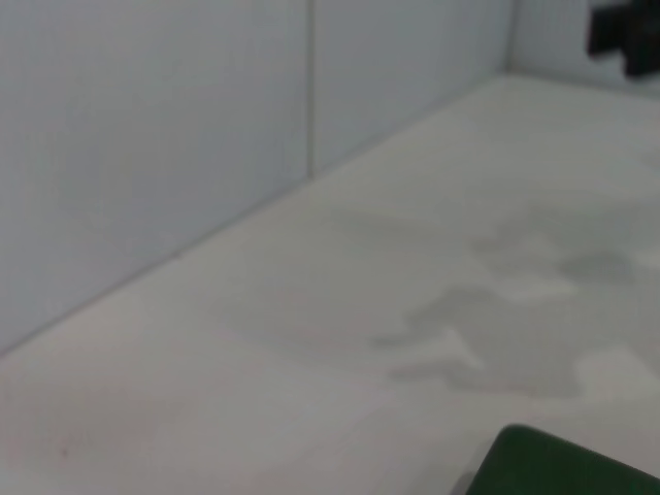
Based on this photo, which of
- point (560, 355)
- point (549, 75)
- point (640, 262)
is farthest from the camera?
point (549, 75)

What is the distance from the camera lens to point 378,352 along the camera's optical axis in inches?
14.32

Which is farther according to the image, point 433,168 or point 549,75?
point 549,75

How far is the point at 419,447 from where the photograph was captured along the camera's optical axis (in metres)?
0.303

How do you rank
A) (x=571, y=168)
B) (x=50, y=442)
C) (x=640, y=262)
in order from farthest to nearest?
(x=571, y=168)
(x=640, y=262)
(x=50, y=442)

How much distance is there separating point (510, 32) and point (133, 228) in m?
0.522

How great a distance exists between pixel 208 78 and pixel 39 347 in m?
0.195

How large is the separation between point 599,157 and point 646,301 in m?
0.224

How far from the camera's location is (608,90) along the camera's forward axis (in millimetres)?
726

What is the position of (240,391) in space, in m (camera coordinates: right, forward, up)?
(-0.044, 0.337, -0.076)

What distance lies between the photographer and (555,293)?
412 mm

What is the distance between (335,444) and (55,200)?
20.3 centimetres

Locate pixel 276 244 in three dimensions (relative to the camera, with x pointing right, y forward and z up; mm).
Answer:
(-34, 461, 4)

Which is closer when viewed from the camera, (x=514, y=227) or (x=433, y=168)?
(x=514, y=227)

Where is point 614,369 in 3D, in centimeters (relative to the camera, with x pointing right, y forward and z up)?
(16.3, 35.6, -6.7)

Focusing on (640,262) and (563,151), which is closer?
(640,262)

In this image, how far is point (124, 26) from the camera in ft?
1.147

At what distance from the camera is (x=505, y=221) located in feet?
1.611

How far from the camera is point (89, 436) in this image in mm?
310

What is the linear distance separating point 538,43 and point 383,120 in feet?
0.806

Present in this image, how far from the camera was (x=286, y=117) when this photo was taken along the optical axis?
48.2cm

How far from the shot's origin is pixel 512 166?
57.5 cm

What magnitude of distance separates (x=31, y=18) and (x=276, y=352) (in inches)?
8.43
